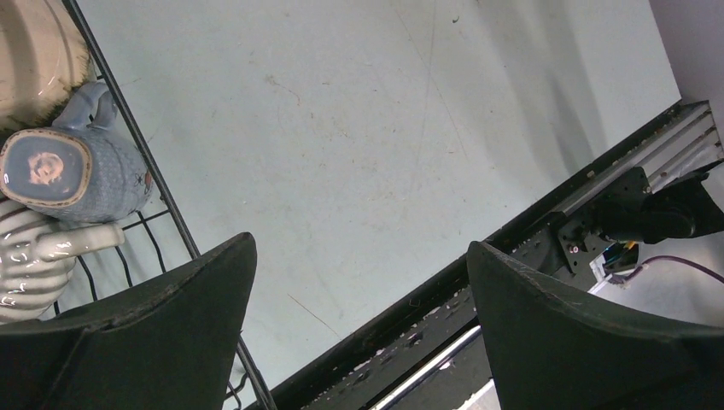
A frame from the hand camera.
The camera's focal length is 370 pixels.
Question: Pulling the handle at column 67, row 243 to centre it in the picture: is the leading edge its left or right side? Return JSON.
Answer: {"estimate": "right"}

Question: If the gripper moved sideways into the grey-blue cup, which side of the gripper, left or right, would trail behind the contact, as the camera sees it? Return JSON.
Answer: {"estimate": "right"}

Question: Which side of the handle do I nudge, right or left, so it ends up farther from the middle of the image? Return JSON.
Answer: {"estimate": "right"}

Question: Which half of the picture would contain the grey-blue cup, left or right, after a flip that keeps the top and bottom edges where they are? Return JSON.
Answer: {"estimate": "right"}

